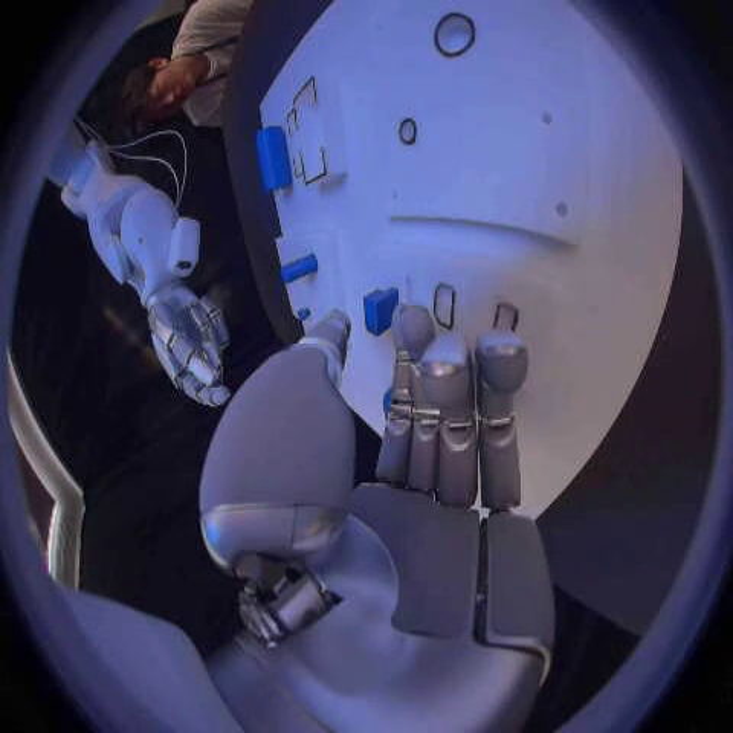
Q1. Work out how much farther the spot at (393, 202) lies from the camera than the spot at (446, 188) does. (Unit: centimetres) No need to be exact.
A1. Approx. 3 centimeters.

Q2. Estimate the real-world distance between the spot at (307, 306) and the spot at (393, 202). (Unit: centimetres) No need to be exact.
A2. Approx. 17 centimeters.

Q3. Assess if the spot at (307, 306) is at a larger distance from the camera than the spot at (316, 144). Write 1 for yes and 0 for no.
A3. 1

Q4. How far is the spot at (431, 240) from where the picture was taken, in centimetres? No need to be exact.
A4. Approx. 11 centimeters.

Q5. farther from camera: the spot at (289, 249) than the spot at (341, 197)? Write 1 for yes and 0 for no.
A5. 1

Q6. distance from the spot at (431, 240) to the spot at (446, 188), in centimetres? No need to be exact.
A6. Approx. 3 centimeters.

